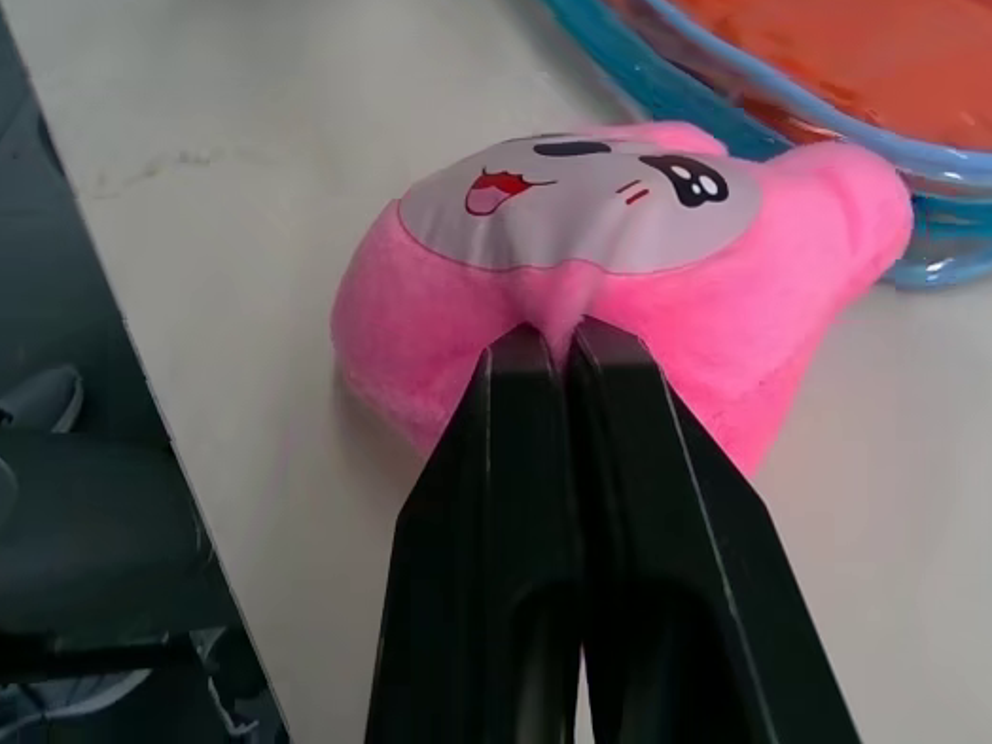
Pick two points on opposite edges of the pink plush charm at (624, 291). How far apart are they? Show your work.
True span ≈ 8.4 cm
Edge pixels: (348, 274), (841, 306)
Span in pixels = sqrt((841 - 348)^2 + (306 - 274)^2) = 494 px
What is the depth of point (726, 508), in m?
0.063
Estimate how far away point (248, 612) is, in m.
0.145
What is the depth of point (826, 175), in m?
0.136
